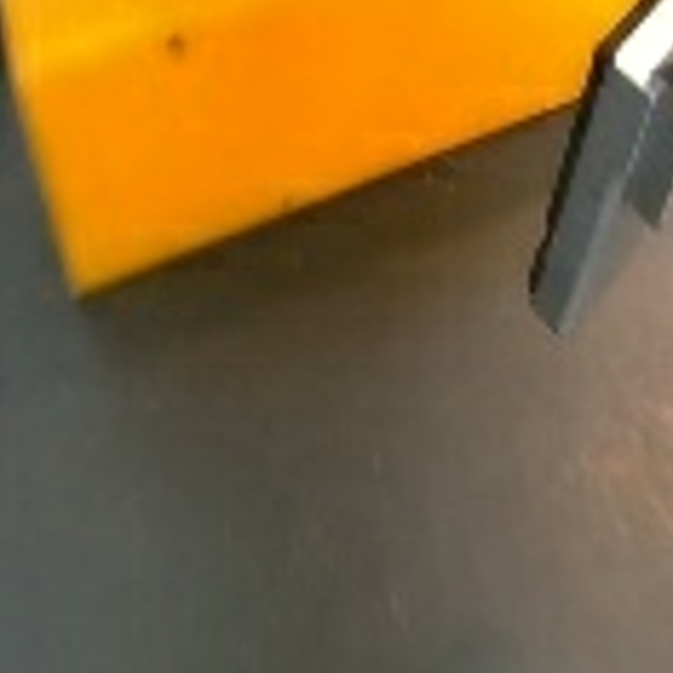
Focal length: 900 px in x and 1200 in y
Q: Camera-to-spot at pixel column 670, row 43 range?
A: 10.0 cm
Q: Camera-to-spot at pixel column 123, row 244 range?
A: 18.6 cm
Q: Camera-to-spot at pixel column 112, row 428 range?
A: 17.8 cm
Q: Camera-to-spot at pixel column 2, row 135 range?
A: 21.4 cm
